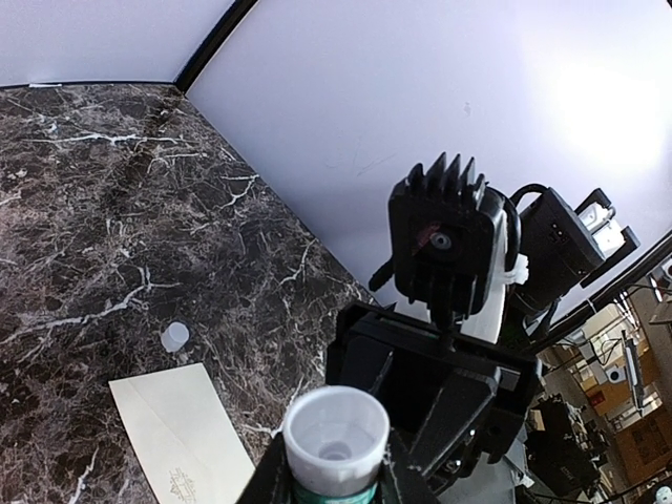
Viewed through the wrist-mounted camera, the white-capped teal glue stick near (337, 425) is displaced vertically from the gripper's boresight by 2.1 centimetres up.
